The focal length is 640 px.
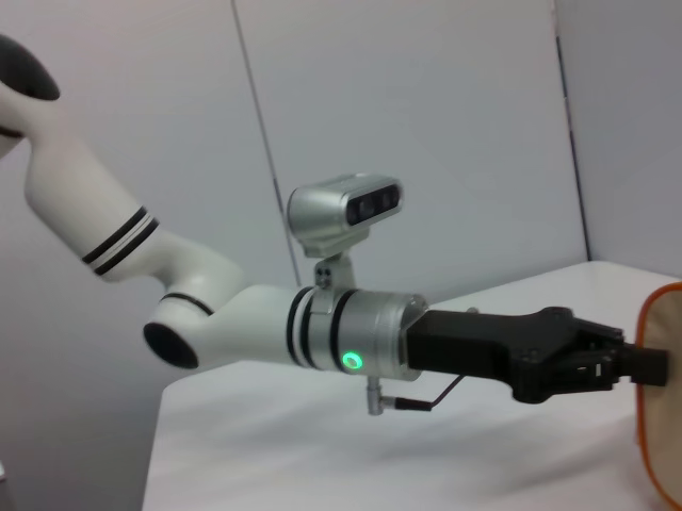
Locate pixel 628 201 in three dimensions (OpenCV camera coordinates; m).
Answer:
(0.345, -0.068, 0.803)

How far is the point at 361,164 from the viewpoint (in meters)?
0.806

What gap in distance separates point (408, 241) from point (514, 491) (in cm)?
43.4

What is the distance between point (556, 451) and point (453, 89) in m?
0.482

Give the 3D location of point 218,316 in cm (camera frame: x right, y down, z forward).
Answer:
(-10.1, 4.7, 50.4)

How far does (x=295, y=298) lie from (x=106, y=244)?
0.483 feet

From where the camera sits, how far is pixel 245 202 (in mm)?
782

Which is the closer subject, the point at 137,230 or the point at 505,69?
the point at 137,230

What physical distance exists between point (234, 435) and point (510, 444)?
26.1 cm

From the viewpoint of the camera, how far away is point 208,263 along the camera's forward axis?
52.2 centimetres

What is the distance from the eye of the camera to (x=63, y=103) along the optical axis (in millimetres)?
719

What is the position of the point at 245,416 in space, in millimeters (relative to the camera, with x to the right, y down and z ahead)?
(-104, 162, 657)

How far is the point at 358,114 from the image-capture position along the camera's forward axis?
79.1 cm

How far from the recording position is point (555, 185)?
86.7 cm

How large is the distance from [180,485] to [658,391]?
0.380m

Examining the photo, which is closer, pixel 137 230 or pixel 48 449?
pixel 137 230

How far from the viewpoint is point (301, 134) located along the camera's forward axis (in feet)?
2.565

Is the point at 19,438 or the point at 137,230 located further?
the point at 19,438

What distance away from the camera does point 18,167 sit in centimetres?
71.8

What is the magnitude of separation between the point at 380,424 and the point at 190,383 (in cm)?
30.0

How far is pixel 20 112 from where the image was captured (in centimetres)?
46.6
